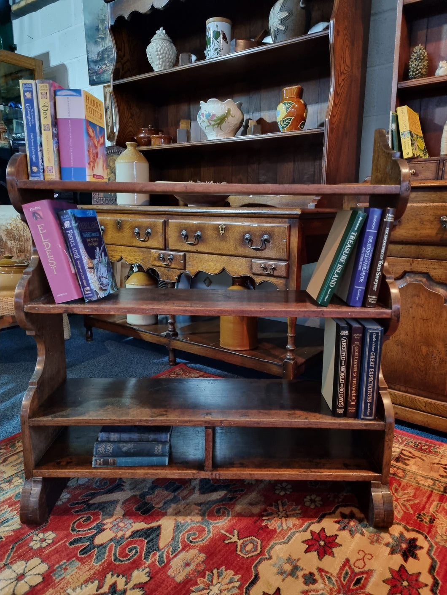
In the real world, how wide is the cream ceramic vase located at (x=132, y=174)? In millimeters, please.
about 133 mm
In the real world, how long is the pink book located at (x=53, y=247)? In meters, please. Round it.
about 0.24 m
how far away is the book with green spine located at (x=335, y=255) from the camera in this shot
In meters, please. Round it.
about 1.23 m
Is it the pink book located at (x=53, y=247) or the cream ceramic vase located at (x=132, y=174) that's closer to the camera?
the pink book
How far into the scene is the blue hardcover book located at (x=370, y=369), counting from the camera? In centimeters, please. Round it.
about 124 cm
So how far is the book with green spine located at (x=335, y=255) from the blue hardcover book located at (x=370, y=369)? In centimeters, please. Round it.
about 28 cm
